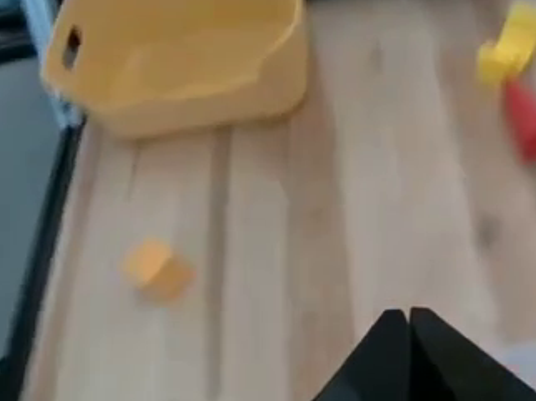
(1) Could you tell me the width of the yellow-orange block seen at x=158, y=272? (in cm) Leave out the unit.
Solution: 4.4
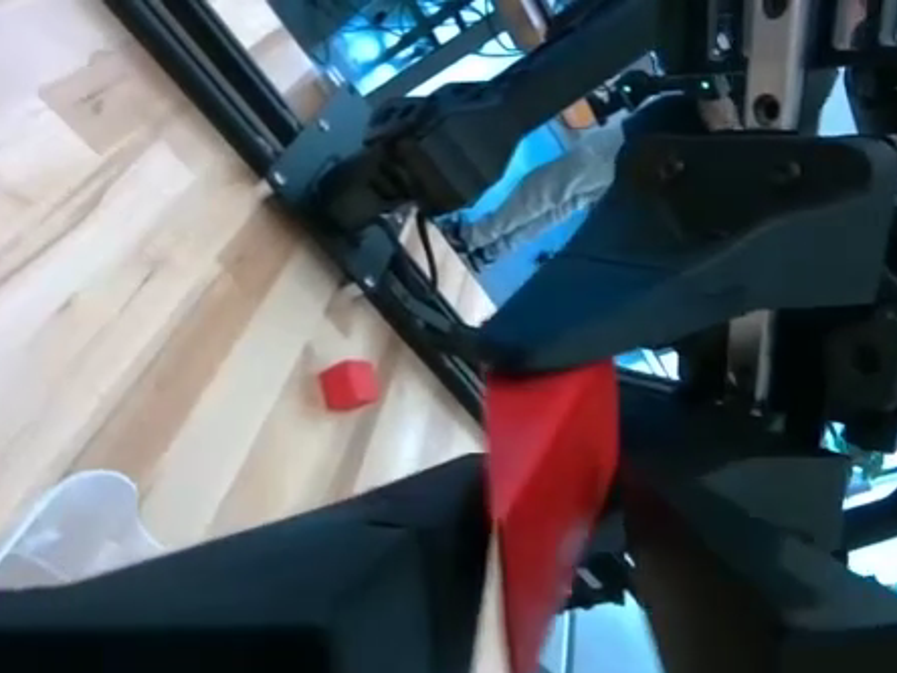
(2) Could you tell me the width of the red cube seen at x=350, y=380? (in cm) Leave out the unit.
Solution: 4.0
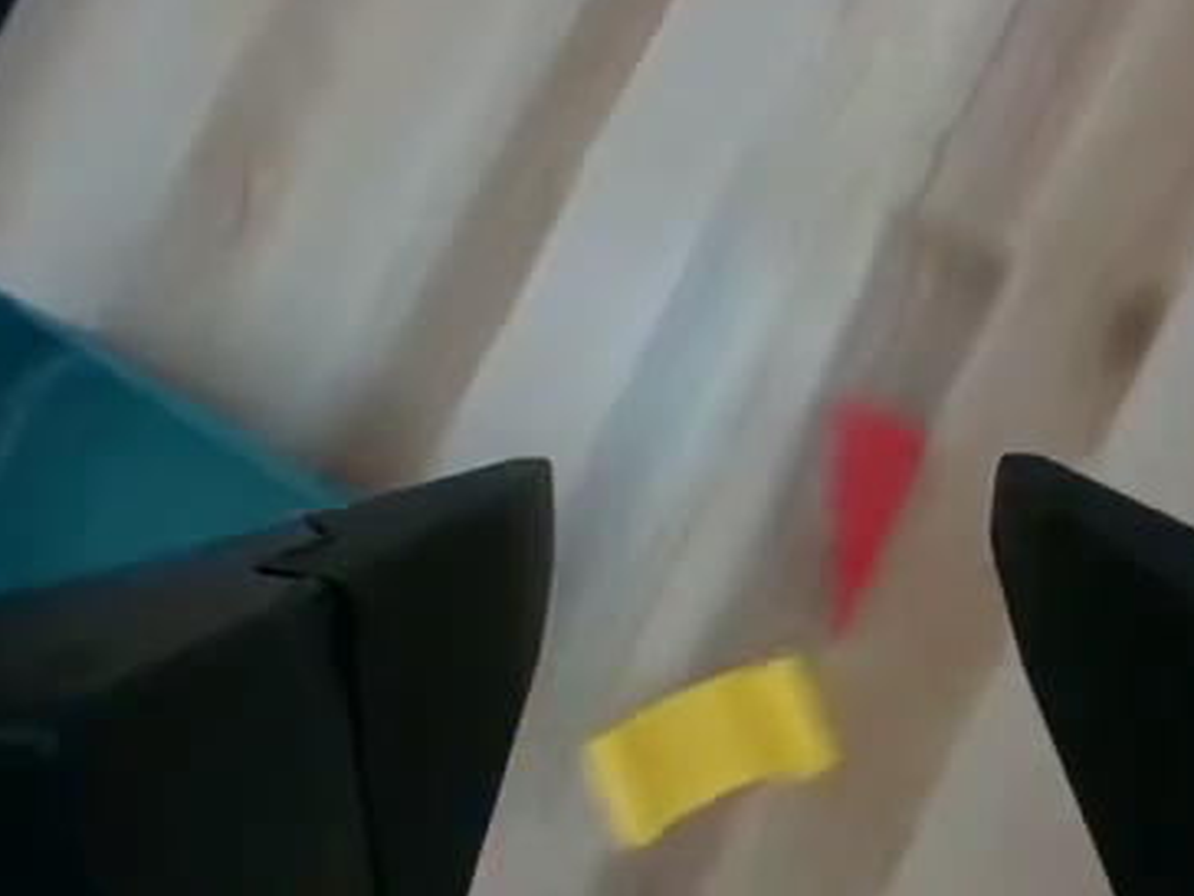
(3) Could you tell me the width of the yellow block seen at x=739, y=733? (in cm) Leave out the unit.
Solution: 2.9
